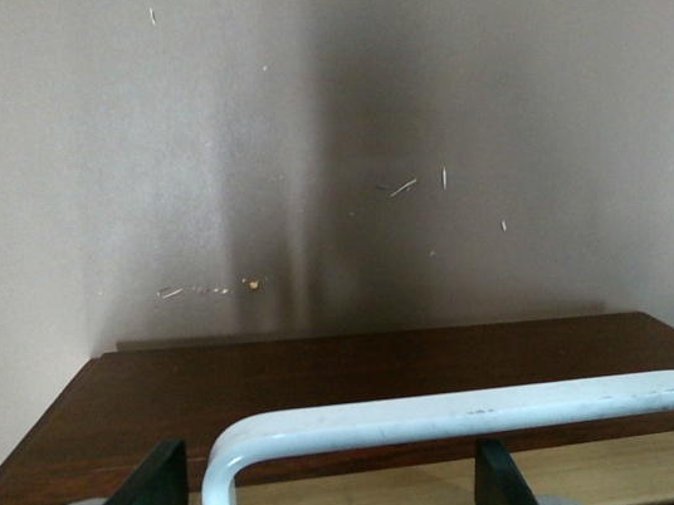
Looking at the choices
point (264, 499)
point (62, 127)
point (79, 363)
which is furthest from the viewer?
point (79, 363)

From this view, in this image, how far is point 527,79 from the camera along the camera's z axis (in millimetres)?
267

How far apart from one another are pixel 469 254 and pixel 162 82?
0.629ft

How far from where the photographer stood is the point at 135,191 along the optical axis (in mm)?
260

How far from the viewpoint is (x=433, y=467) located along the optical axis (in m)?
0.15

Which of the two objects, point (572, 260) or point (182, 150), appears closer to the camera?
point (182, 150)

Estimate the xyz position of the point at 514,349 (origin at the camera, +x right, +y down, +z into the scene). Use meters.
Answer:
(0.098, 0.054, 0.264)

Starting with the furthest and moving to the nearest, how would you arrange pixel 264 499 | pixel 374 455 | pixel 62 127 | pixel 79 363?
pixel 79 363 → pixel 62 127 → pixel 374 455 → pixel 264 499

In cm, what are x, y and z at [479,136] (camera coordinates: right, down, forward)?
(8.0, -6.5, 27.2)

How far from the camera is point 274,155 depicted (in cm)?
26.3

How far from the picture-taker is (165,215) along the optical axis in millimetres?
265

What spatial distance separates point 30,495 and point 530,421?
0.17 m

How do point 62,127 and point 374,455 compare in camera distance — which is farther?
point 62,127

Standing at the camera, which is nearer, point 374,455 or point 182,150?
point 374,455

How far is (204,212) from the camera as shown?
0.27 meters

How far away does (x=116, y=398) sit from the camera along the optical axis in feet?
0.76

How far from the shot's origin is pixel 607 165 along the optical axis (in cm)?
28.5

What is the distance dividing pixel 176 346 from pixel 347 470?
0.15 meters

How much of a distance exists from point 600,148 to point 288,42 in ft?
0.62

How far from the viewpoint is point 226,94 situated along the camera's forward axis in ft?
0.83

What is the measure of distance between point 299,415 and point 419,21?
0.692ft

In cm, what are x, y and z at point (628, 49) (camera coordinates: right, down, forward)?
(16.3, -11.4, 26.8)

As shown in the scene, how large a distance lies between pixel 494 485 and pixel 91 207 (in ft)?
0.77
